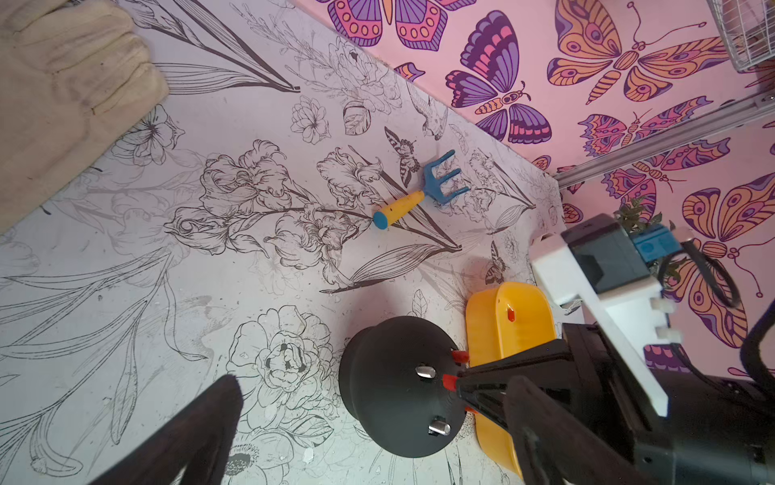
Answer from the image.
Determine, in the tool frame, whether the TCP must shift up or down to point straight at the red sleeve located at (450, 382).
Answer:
Down
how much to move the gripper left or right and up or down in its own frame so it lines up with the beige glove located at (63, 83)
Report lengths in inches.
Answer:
Left 9.9 in, up 3.7 in
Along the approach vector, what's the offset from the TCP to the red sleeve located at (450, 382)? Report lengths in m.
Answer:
About 0.082 m
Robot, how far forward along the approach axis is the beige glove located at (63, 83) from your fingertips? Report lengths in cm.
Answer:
About 18.7 cm
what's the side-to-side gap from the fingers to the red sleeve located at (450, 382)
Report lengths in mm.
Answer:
Right 61 mm
